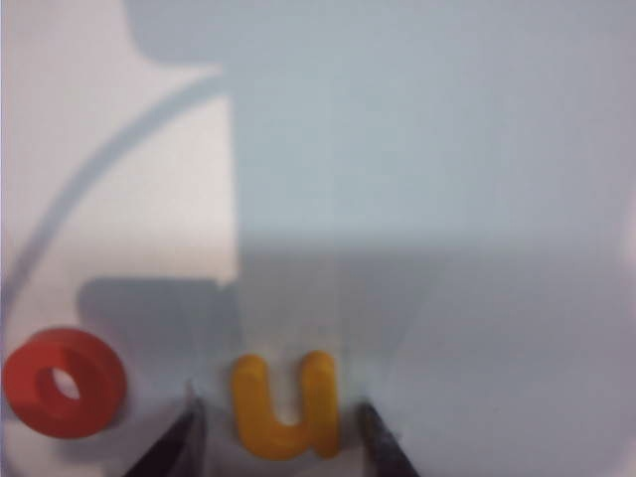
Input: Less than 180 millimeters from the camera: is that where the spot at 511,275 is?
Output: yes
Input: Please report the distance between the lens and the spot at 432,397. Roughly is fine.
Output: 10 centimeters
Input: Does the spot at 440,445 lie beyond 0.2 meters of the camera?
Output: no
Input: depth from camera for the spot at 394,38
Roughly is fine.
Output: 8 centimeters
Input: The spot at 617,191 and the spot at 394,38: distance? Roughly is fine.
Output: 5 centimeters
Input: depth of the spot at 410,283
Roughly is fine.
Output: 9 centimeters
